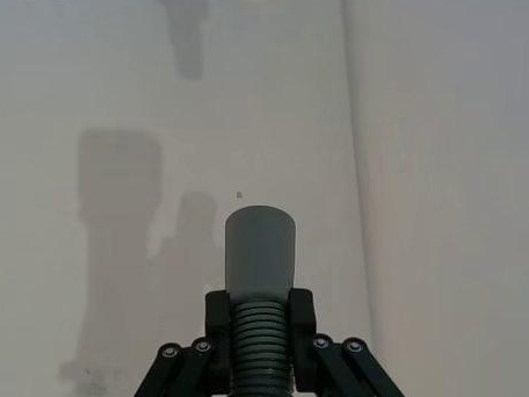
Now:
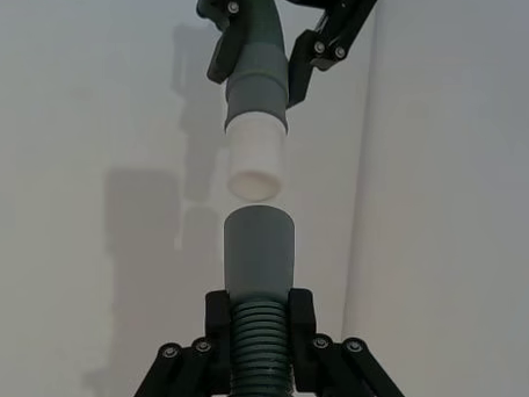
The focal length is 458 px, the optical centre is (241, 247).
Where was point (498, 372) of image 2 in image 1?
[511, 183]
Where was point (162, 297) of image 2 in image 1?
[180, 176]
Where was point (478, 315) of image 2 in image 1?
[484, 136]
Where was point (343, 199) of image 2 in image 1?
[331, 55]
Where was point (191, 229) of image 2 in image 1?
[191, 106]
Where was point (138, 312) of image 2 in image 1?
[161, 194]
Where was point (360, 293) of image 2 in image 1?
[365, 146]
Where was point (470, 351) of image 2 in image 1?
[481, 172]
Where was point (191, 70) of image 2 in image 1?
out of view
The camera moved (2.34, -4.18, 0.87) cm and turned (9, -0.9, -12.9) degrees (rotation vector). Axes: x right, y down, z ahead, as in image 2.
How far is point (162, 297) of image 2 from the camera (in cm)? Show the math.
Match in image 1: (180, 176)
Lens distortion: small
Without the rotation = (180, 176) rotated by (-9, 0.9, 12.9) degrees = (197, 237)
Parallax in y = 237 - 297 = -60 px
Pixels from centre = 237 - 247 = -10 px
Depth = (focal length * move down - pixels from centre * move ahead) / parallax = (458 * (-4.18) - (-10) * 0.87) / (-60) = (-1914.44 - (-8.7)) / (-60) = -1905.74 / (-60) = 31.8 cm
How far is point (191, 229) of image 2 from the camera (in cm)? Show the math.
Match in image 1: (191, 106)
Lens distortion: small
Without the rotation = (191, 106) rotated by (-9, 0.9, 12.9) degrees = (224, 175)
Parallax in y = 175 - 229 = -54 px
Pixels from centre = 175 - 247 = -72 px
Depth = (focal length * move down - pixels from centre * move ahead) / parallax = (458 * (-4.18) - (-72) * 0.87) / (-54) = (-1914.44 - (-62.64)) / (-54) = -1851.8 / (-54) = 34.3 cm
